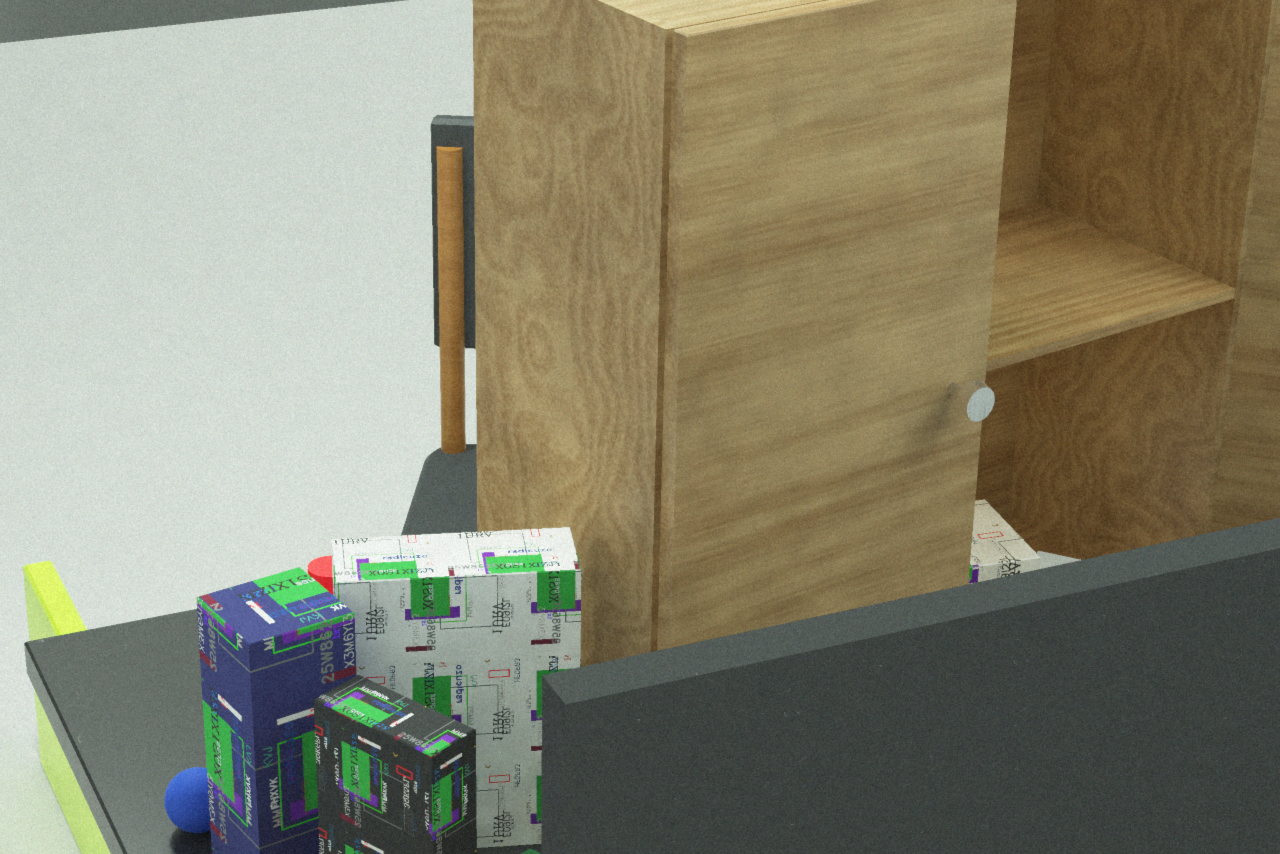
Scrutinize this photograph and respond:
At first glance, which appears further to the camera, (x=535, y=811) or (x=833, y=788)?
(x=535, y=811)

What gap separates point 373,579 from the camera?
1622 millimetres

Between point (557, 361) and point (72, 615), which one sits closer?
point (557, 361)

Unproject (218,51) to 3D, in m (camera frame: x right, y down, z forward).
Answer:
(-0.933, -0.831, 5.806)

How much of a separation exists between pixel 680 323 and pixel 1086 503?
2.012 ft

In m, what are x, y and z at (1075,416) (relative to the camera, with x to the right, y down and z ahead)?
(0.341, -0.008, 2.051)

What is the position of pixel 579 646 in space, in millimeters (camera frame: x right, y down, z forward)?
(-38, 139, 1662)

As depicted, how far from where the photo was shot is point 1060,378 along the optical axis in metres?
2.055

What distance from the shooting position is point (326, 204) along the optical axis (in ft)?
16.264

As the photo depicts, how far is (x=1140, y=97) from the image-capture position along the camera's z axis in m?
1.911

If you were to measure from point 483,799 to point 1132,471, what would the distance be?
608mm

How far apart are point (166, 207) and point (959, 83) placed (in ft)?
11.433

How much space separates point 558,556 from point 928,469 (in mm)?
261

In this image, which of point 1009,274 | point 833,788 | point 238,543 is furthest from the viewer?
point 238,543

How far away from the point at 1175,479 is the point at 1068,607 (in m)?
1.077

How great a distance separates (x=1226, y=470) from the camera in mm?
1939

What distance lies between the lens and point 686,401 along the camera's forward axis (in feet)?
5.204

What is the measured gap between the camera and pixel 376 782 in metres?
1.550

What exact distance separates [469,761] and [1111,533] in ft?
2.298

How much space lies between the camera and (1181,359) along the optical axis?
6.363ft

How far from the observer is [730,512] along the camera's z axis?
5.389ft

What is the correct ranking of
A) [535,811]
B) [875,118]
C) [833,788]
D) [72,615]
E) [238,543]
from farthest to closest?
[238,543] > [72,615] > [535,811] > [875,118] > [833,788]
